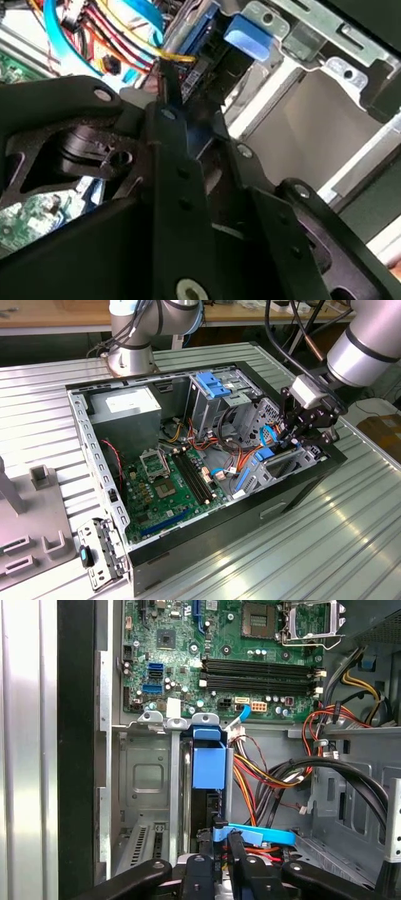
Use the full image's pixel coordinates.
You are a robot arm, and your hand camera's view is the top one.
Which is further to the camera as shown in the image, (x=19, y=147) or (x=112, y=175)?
(x=112, y=175)

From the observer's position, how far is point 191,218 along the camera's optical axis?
82mm

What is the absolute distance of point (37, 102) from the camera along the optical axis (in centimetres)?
9.1

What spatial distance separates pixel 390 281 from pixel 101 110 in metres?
0.080

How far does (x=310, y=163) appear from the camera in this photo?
0.726 feet

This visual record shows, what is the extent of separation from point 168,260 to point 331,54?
11.0 centimetres

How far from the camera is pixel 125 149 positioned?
0.371 ft

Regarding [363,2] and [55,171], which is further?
[363,2]

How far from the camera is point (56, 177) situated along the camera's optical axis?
10.7 cm

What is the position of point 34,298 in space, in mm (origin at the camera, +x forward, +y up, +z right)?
(60, -22, -24)

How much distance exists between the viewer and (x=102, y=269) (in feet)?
0.233

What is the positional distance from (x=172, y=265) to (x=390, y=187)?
11.6cm

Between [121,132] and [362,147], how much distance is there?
10.2 centimetres

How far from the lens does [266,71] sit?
16.3cm

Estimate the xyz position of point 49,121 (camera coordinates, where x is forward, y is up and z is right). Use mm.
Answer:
(89, 6, -33)

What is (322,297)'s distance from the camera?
0.081 meters

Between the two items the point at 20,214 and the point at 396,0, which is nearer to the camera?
the point at 396,0
